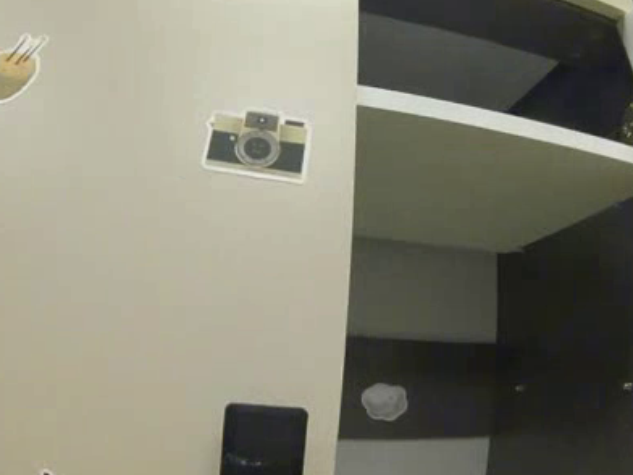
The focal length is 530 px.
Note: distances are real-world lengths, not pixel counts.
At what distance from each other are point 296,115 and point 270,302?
0.110 m

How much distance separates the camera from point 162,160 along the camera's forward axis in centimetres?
23.8

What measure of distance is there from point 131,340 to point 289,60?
0.186 meters

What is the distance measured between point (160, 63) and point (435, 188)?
23.2cm

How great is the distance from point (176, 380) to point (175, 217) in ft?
0.275

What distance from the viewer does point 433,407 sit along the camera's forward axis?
0.527m

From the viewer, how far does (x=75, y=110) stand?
23.6cm

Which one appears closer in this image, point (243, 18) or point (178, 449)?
point (178, 449)

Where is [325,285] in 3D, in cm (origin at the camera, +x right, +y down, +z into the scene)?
(0.4, 2.5, 23.5)

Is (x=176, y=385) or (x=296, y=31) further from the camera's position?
(x=296, y=31)

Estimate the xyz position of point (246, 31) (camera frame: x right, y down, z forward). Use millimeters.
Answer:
(-39, -134, 273)

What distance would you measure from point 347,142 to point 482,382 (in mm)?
409

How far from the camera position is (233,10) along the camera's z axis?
0.907 feet

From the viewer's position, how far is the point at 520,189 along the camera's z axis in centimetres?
38.2

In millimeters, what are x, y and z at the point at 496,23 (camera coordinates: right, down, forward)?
(165, -219, 412)

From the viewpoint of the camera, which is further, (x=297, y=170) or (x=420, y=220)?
(x=420, y=220)

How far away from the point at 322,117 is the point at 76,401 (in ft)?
0.647

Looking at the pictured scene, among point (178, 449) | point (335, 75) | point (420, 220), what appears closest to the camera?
point (178, 449)

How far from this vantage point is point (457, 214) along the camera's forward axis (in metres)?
0.446

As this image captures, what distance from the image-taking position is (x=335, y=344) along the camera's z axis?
8.96 inches

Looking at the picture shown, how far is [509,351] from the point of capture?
0.528 meters

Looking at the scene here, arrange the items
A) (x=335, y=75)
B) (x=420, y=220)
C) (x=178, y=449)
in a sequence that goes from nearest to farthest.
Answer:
1. (x=178, y=449)
2. (x=335, y=75)
3. (x=420, y=220)

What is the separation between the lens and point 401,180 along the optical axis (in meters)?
0.379
